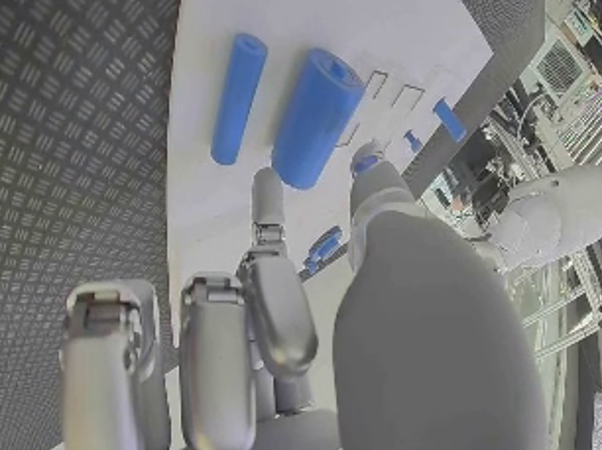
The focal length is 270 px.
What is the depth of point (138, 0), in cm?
6.0
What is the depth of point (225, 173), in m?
0.151
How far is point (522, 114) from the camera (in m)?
0.615
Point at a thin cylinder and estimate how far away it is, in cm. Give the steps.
Location: (237, 99)
Edge pixels: (224, 163), (252, 36)
Span in pixels = sqrt((252 - 224)^2 + (163 - 36)^2) = 130 px
Actual span ≈ 4.8 cm
Depth = focal length * actual span / span in pixels = 270 * 4.8 / 130 = 10.0 cm
